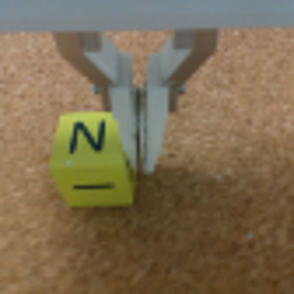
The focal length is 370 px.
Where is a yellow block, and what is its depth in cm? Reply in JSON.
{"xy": [89, 166], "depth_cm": 15.6}
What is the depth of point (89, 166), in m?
0.16
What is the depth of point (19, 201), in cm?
19.6
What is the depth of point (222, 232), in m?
0.18
